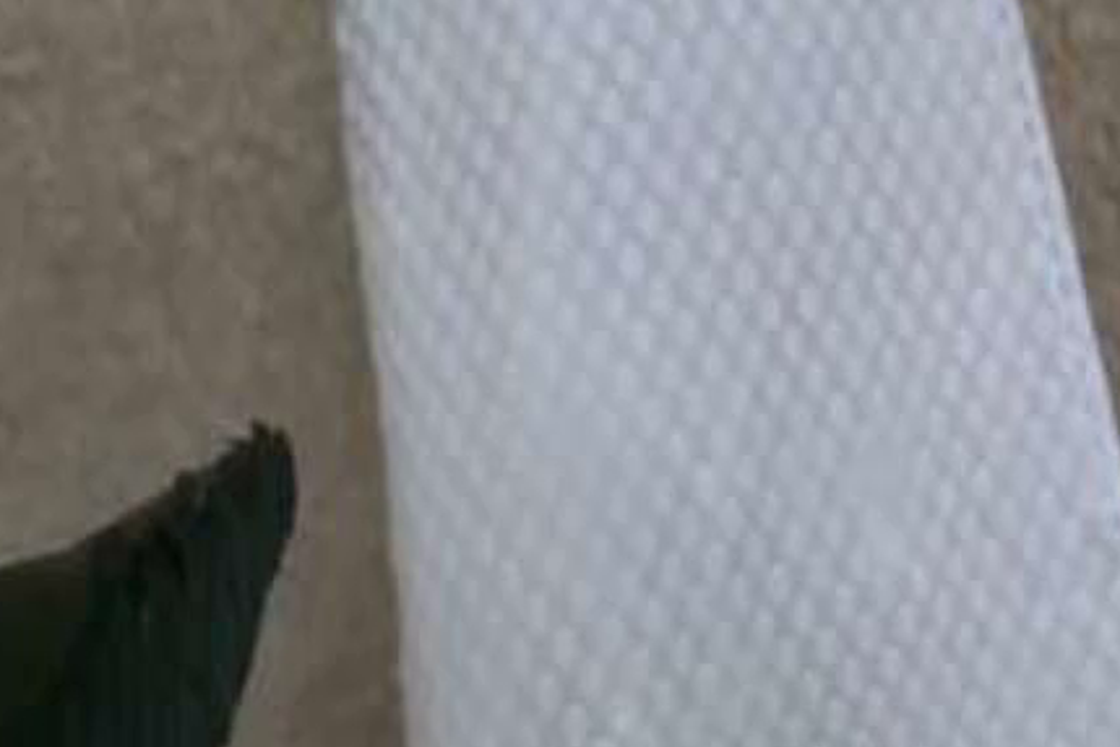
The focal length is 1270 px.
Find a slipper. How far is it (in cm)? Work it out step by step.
Location: (764, 581)
Edge pixels: (389, 488), (1099, 357)
Size in the image = √((1099 - 389)² + (488 - 357)²) = 722 px
Actual size ≈ 9.8 cm
Distance = focal length × actual size / size in the image = 1270 × 9.8 / 722 = 17.2 cm
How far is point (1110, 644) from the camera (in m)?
0.174
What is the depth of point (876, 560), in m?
0.170
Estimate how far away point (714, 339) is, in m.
0.169
